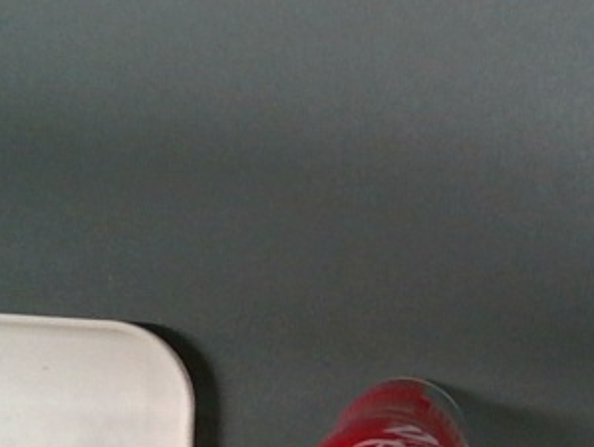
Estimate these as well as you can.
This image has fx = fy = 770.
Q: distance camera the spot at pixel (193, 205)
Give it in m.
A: About 0.323 m
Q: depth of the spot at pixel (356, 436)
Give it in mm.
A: About 204 mm
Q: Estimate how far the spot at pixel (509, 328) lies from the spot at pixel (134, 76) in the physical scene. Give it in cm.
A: About 18.3 cm
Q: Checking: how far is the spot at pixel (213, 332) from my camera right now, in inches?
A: About 12.5 in
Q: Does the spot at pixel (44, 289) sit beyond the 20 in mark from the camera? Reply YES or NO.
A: NO
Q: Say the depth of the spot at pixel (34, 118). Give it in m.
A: About 0.338 m
